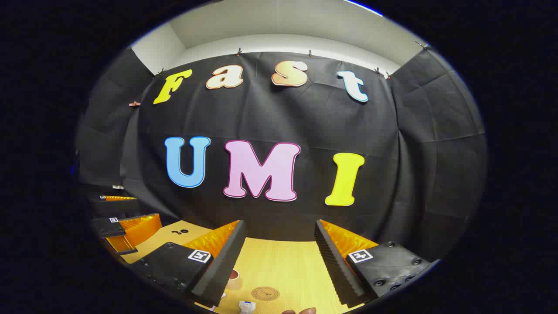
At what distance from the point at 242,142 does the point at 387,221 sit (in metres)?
0.983

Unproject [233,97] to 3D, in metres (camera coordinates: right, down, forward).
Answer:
(-0.239, -0.375, 0.632)

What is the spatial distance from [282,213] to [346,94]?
792 mm

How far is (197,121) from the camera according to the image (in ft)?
2.075

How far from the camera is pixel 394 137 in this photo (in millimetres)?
621

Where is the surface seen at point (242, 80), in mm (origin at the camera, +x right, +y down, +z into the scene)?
(-199, -499, 630)

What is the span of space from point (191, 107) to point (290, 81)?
1.859ft

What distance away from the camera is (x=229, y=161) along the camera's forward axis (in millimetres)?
644

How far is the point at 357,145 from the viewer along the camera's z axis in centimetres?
63.3

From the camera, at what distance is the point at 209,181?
2.134ft

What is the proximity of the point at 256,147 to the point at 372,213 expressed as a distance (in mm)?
770

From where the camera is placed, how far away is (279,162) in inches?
25.42

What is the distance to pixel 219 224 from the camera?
679 mm

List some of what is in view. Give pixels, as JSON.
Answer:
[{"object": "toothpaste", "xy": [247, 306]}, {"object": "cup", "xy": [234, 278]}, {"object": "coaster", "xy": [265, 293]}]

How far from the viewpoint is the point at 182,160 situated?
0.639 meters
